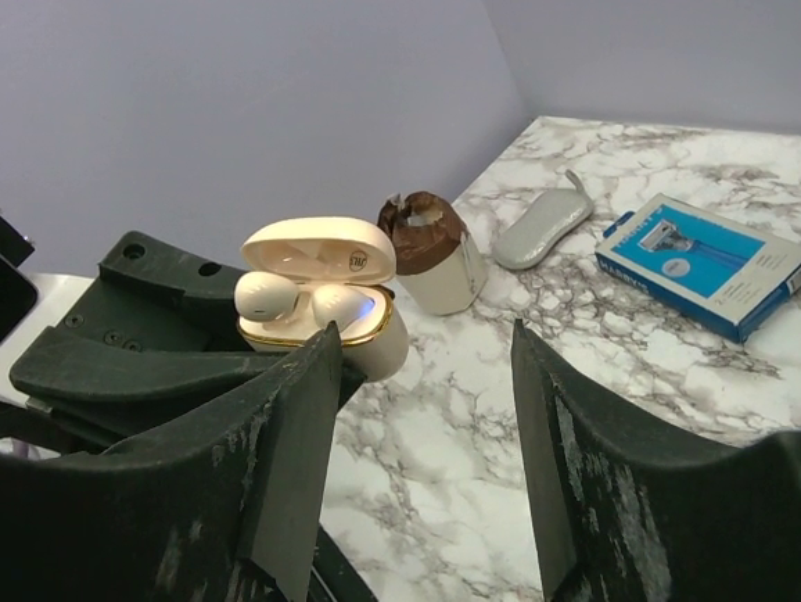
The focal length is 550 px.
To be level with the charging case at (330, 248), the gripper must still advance 31 millimetres.
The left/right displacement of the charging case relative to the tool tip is 29 millimetres left.
